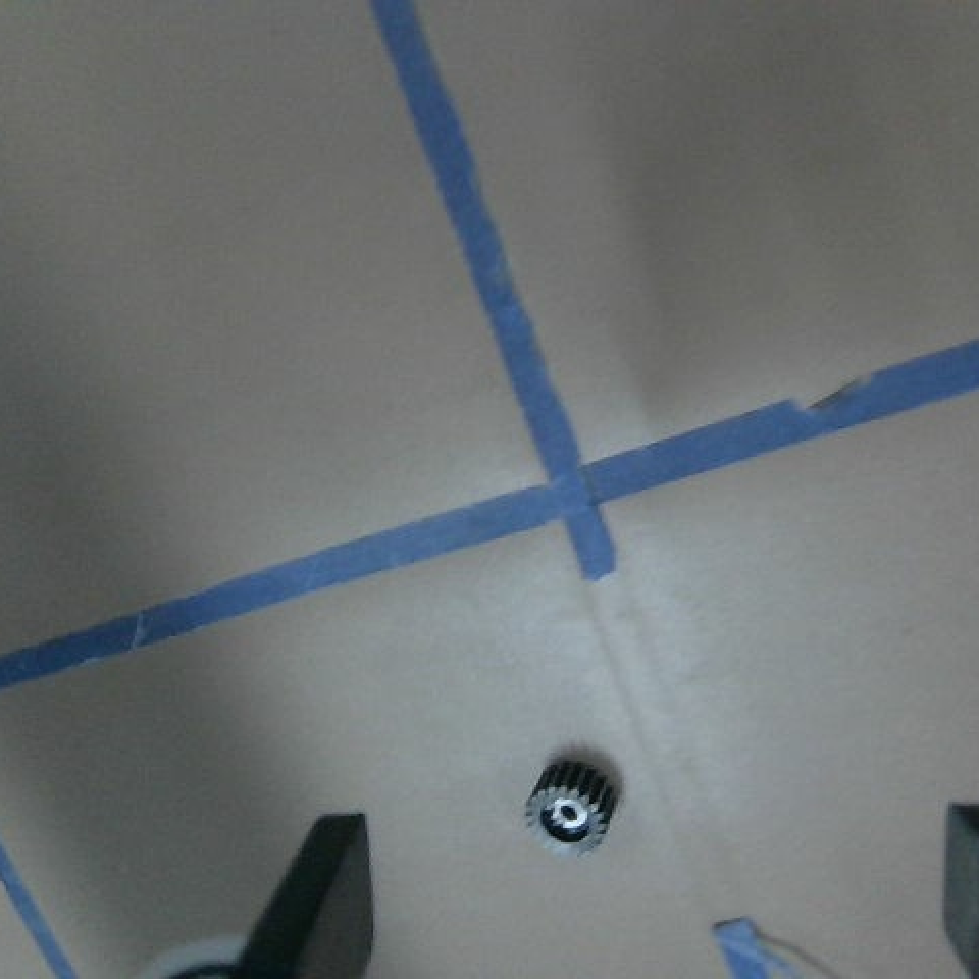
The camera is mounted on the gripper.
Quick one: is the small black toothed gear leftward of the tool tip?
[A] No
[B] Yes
B
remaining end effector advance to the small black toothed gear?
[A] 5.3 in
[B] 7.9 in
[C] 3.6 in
C
